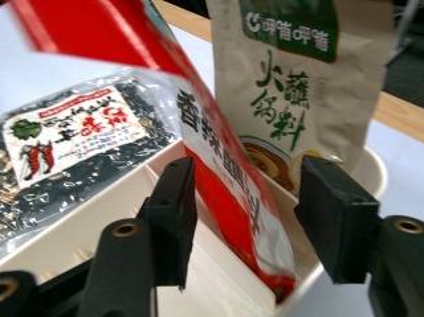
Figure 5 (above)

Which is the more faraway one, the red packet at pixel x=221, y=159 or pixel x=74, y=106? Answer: The farther one is pixel x=74, y=106.
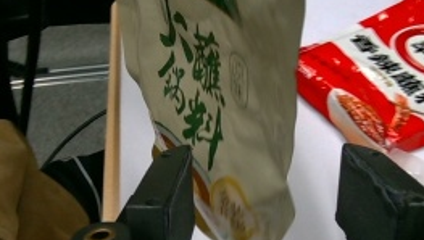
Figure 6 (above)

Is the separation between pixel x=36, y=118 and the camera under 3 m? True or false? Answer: true
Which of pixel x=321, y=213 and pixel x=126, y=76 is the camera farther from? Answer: That would be pixel x=126, y=76.
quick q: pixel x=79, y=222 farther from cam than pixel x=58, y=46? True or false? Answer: false
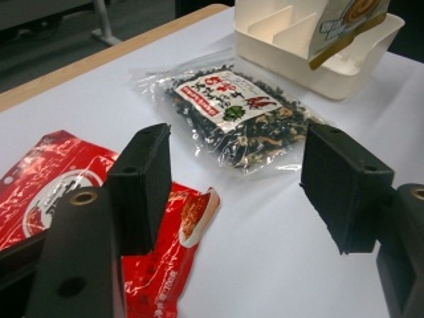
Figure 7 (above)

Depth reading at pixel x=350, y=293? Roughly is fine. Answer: Around 0.25 m.
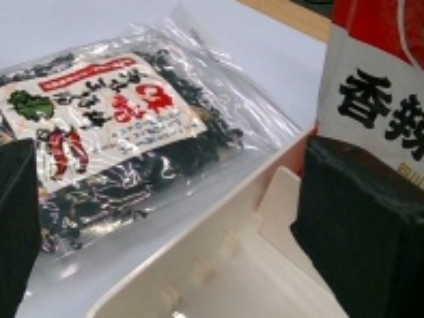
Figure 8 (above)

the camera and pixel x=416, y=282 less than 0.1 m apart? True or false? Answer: true
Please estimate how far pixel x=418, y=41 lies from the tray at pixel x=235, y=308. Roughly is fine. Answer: My estimate is 0.16 m.
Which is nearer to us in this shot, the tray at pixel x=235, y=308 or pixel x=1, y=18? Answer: Should be the tray at pixel x=235, y=308.
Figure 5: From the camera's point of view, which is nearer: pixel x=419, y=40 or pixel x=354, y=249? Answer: pixel x=354, y=249
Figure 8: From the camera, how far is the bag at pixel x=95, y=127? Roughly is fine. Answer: About 0.30 m.
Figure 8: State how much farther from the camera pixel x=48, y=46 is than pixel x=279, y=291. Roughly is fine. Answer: Pixel x=48, y=46 is 0.12 m farther back.
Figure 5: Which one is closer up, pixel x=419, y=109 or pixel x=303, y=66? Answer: Pixel x=303, y=66 is closer to the camera.
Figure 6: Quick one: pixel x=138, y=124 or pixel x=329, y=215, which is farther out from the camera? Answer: That would be pixel x=138, y=124.
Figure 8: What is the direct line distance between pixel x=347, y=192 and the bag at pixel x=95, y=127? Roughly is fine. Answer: They're about 0.23 m apart.
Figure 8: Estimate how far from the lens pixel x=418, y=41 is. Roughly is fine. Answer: About 0.21 m from the camera.
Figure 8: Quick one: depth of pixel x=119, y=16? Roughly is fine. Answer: Roughly 0.43 m.
